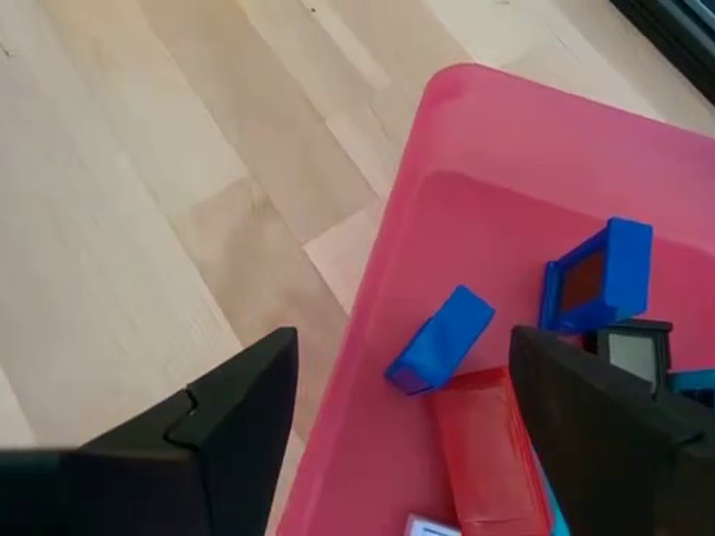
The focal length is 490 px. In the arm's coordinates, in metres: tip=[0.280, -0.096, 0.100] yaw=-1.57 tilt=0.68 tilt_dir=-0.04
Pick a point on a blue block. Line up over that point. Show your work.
Blue block: pixel (441, 338)
Spot straight below the gripper: (380, 386)
Gap right in the image ≈ 0.017 m
Gap up in the image ≈ 0.011 m
Image right, in the arm's axes = (cos(yaw), sin(yaw)) = (cos(-1.57), sin(-1.57)) = (0.001, -1.000)
Image up, in the arm's axes = (-sin(yaw), cos(yaw)) = (1.000, 0.001)
Move = gap right * image right + gap up * image up = 0.017 * (0.001, -1.000) + 0.011 * (1.000, 0.001) = (0.011, -0.017) m
Goal = tip + move = (0.280, -0.096) + (0.011, -0.017) = (0.291, -0.113) m
Distance to move = sqrt(0.011^2 + (-0.017)^2) = 0.02025 m
Already lined up (within 0.02 m)? 0.02025 >= 0.02, so no
